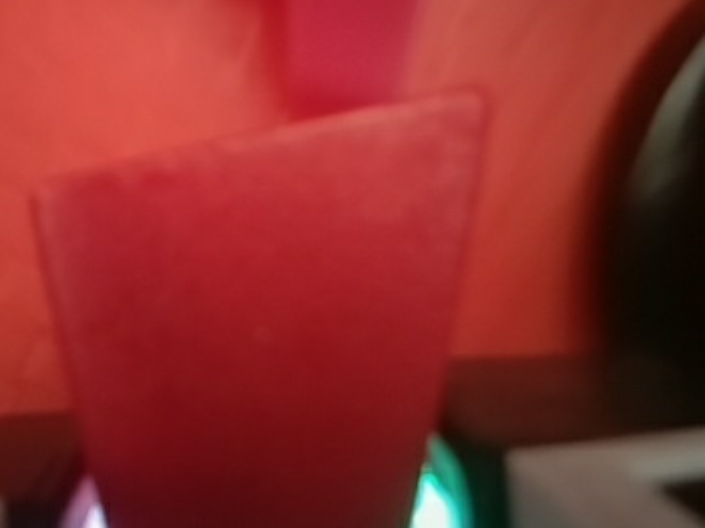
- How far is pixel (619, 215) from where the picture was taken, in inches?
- 3.6 in
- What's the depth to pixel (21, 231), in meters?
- 0.083 m
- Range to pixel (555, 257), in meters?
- 0.092 m
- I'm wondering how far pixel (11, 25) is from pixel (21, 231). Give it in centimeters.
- 2.8 cm
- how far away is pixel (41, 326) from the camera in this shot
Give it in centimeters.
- 8.5 cm
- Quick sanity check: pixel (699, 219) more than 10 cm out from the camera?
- no
